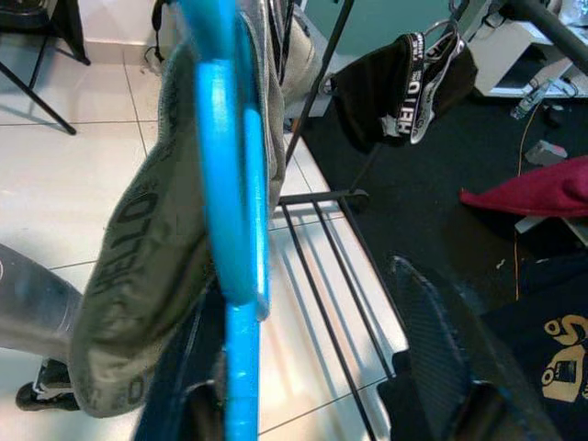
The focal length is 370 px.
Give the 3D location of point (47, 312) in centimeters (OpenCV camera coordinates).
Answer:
(-28.7, 11.1, 43.4)

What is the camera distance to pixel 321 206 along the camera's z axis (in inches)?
51.57

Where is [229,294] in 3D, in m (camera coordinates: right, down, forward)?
(-0.014, 0.016, 0.079)

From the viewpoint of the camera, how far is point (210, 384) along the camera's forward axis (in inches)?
2.73

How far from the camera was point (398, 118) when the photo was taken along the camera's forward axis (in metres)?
0.75

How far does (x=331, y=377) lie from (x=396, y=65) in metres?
0.75

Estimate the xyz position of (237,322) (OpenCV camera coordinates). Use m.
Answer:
(-0.012, 0.022, 0.079)

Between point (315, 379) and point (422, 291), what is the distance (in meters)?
0.93

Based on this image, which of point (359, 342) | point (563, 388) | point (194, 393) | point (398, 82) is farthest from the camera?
point (359, 342)

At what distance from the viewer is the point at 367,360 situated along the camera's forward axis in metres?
1.01

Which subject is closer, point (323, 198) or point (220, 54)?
point (220, 54)

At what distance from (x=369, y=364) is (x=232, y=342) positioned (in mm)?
1025

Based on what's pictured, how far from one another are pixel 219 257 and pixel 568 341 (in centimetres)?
48.5

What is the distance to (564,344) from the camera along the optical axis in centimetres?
41.6

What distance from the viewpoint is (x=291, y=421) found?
0.87 m

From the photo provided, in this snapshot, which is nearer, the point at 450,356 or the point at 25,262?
the point at 450,356

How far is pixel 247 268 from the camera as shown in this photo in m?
0.08

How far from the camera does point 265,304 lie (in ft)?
0.30

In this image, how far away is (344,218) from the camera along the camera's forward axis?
1.30m

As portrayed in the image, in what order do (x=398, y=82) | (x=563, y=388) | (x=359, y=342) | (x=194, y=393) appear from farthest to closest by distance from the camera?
(x=359, y=342) > (x=398, y=82) > (x=563, y=388) > (x=194, y=393)

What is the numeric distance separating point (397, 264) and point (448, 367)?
42 mm

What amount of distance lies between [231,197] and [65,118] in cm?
139.9
